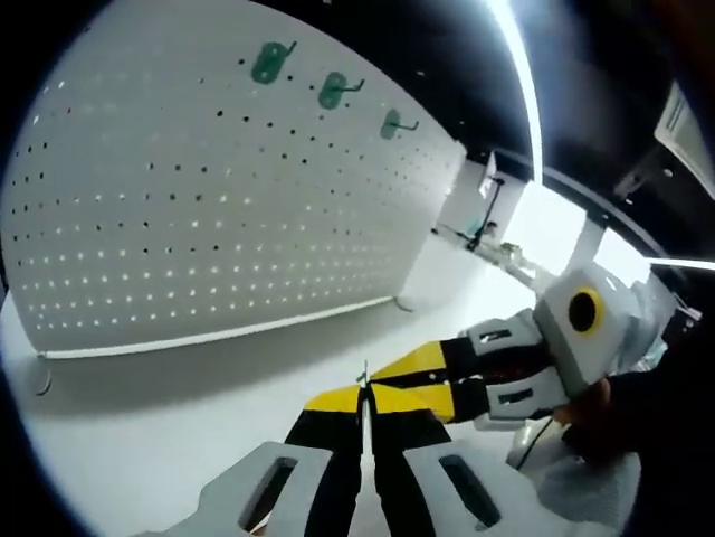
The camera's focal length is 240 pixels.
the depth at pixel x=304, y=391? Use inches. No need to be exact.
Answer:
10 inches
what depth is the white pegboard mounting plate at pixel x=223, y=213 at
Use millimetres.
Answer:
195 millimetres
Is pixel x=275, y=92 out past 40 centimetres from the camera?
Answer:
nope
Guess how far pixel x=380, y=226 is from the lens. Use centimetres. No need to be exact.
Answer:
38 centimetres
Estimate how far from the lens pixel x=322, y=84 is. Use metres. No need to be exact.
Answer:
0.18 metres
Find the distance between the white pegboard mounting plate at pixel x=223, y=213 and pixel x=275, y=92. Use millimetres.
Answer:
125 millimetres
